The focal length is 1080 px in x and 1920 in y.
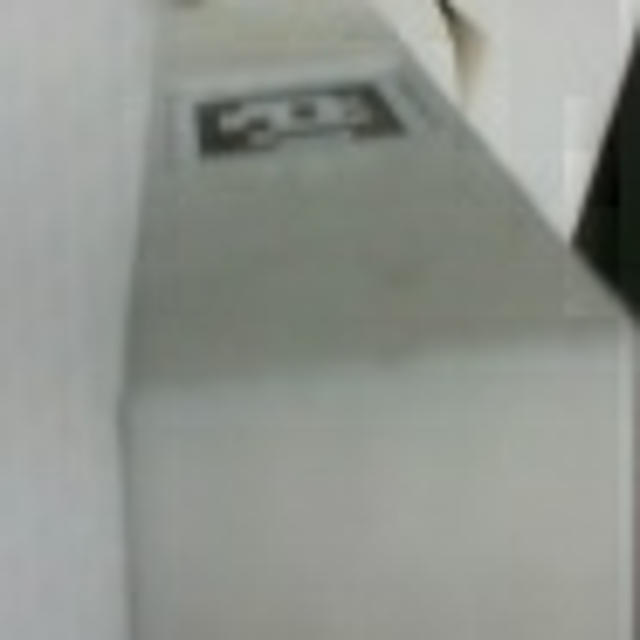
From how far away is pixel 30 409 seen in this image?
19.6cm

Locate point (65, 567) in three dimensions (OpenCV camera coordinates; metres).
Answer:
(-0.047, 0.026, 0.201)

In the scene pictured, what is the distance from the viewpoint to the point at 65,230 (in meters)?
0.192

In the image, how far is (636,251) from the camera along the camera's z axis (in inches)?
8.08

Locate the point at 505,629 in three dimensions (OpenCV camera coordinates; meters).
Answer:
(0.012, 0.011, 0.069)

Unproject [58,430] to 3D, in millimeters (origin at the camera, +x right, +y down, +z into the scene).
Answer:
(-47, 11, 197)

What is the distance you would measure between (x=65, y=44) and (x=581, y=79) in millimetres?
87

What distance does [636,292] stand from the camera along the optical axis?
0.677ft

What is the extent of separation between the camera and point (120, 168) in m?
0.191

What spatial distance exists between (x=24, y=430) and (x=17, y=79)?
36 mm

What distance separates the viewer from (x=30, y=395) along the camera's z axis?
0.640 ft

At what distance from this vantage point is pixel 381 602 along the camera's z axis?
0.222 feet

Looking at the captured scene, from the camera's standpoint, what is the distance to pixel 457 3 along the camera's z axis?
0.553 ft

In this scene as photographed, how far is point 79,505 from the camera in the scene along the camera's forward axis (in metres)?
0.199
